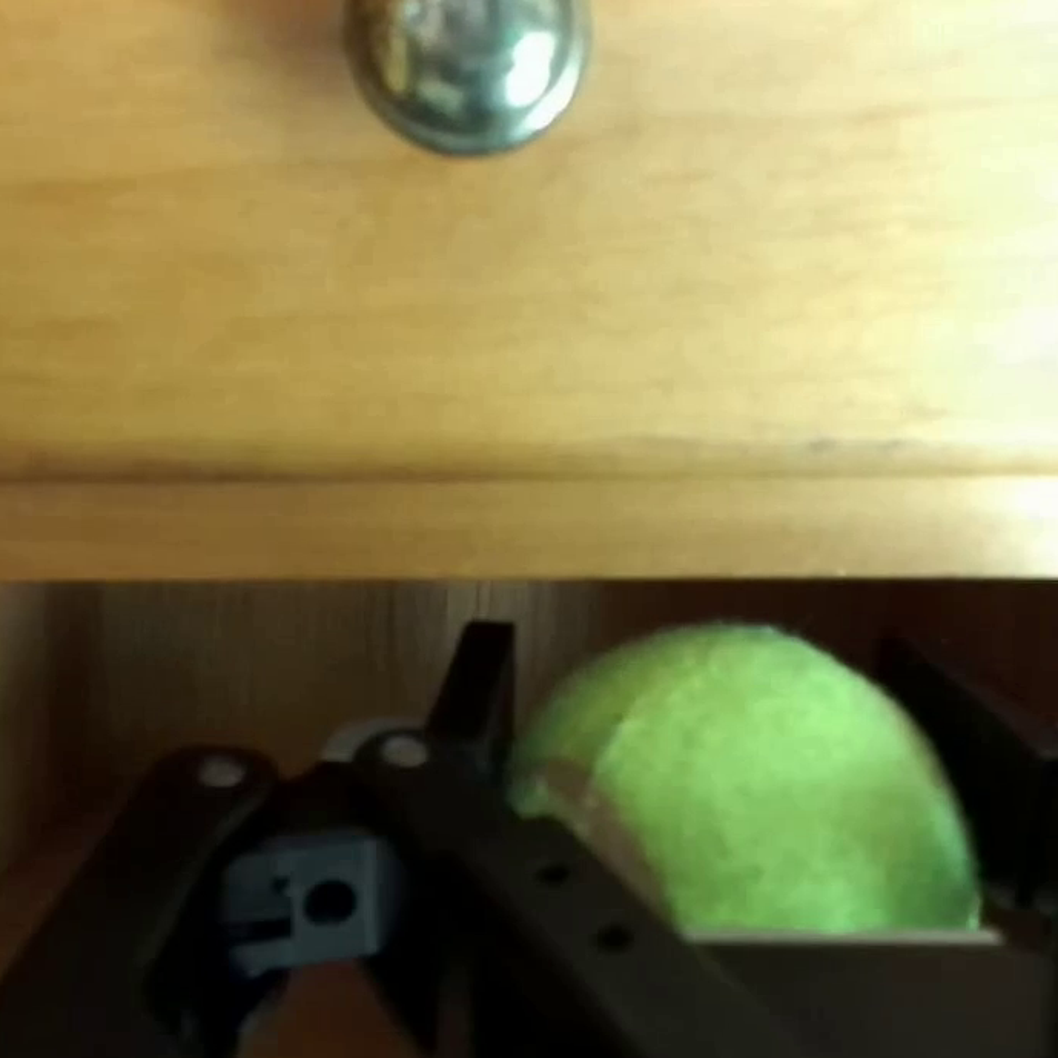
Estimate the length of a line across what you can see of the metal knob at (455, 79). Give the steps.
Real size ≈ 2.0 cm
Edge pixels: (355, 79), (581, 79)
Apparent size = 581 − 355 = 226 px
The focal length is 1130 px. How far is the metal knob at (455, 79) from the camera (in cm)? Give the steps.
Depth = focal length × real size / apparent size = 1130 × 2.0 / 226 = 10.0 cm
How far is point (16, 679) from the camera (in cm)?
23.0
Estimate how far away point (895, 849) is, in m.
0.130
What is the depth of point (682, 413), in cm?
11.6
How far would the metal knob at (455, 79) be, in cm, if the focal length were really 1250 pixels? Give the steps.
Depth = focal length × real size / apparent size = 1250 × 2.0 / 226 = 11.1 cm
